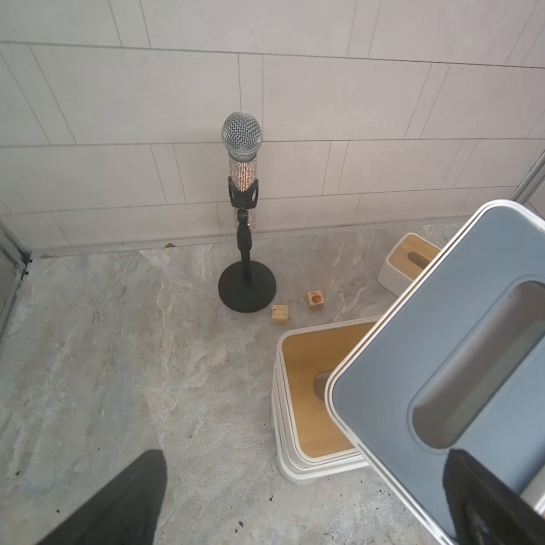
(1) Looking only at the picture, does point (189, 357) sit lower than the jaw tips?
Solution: no
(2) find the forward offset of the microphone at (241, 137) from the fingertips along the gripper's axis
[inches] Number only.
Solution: 13.8
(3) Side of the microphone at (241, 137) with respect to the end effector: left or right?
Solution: left
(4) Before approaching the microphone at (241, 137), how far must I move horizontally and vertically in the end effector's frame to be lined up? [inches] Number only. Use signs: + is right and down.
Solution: (-3.2, -2.8)
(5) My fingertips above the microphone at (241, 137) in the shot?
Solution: no
